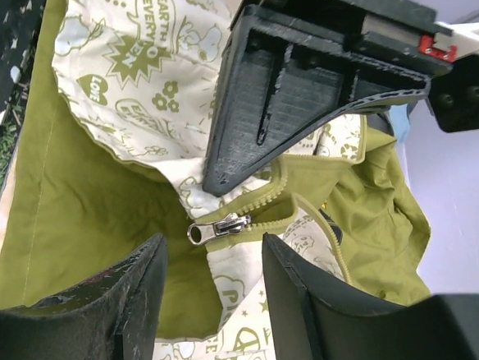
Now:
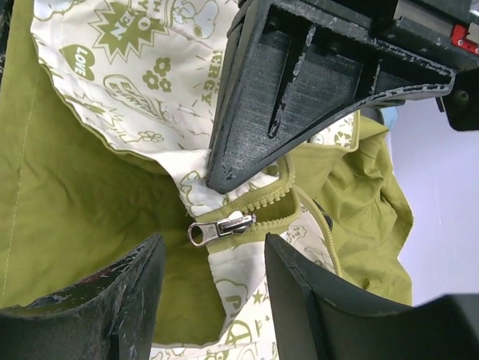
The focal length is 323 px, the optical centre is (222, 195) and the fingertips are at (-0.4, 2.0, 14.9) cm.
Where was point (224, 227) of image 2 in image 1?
[220, 227]
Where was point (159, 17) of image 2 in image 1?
[166, 46]
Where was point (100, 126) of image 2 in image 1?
[110, 143]
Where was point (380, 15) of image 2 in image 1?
[352, 31]
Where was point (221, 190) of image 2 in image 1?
[216, 193]
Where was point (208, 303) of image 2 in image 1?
[209, 300]
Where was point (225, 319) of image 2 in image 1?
[222, 311]
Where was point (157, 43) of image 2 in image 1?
[164, 69]
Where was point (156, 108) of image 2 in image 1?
[163, 127]
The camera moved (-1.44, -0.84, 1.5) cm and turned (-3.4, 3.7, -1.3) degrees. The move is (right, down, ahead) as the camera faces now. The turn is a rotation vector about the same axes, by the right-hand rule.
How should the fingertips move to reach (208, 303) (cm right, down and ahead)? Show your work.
In image 1: (209, 300)
Lens distortion: small
With the camera's turn undone = (209, 300) rotated by (3.4, -3.7, 1.3) degrees = (186, 279)
Parallax in y = 279 − 303 = -24 px
Pixels from centre = 279 − 195 = 84 px
Depth = (focal length × move down − pixels from centre × move ahead) / parallax = (323 × (-0.84) − 84 × 1.5) / (-24) = (-271.32 − 126) / (-24) = -397.32 / (-24) = 16.6 cm
Right of the camera = (x − centre x) × depth / focal length = (208 − 222) × 16.6 / 323 = -0.7 cm
Down from the camera = (y − centre y) × depth / focal length = (303 − 195) × 16.6 / 323 = 5.6 cm
From the fingertips = (right, down, depth) − fingertips = (-0.7, 5.6, 16.6) − (-0.4, 2.0, 14.9) = (-0.3, 3.6, 1.7) cm
If I closed now, would that point be between the fingertips? no
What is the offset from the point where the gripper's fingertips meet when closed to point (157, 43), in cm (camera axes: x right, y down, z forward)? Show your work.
In image 1: (164, 69)
Lens distortion: small
With the camera's turn undone = (164, 69) rotated by (3.4, -3.7, 1.3) degrees = (144, 43)
Parallax in x = 144 − 157 = -13 px
Pixels from centre = 144 − 222 = -78 px
Depth = (focal length × move right − pixels from centre × move ahead) / parallax = (323 × (-1.44) − (-78) × 1.5) / (-13) = (-465.12 − (-117)) / (-13) = -348.12 / (-13) = 26.8 cm
Right of the camera = (x − centre x) × depth / focal length = (157 − 222) × 26.8 / 323 = -5.4 cm
Down from the camera = (y − centre y) × depth / focal length = (43 − 195) × 26.8 / 323 = -12.6 cm
From the fingertips = (right, down, depth) − fingertips = (-5.4, -12.6, 26.8) − (-0.4, 2.0, 14.9) = (-5.0, -14.6, 11.9) cm
If I closed now, would that point be between the fingertips? no
